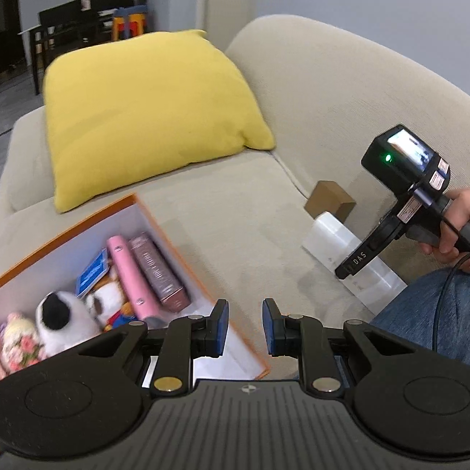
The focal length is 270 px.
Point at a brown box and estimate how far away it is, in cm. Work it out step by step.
Location: (328, 196)
Opposite edges: (312, 192), (348, 215)
Span in pixels = sqrt((348 - 312)^2 + (215 - 192)^2) = 43 px
True span ≈ 7.0 cm
Distance = focal length * true span / span in pixels = 270 * 7.0 / 43 = 44.0 cm
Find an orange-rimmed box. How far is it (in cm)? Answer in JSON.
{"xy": [52, 268], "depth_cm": 23.4}
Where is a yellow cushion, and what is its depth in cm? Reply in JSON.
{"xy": [139, 108], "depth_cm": 38.8}
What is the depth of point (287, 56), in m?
0.465
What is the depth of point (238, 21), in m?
1.461
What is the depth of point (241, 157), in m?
0.511
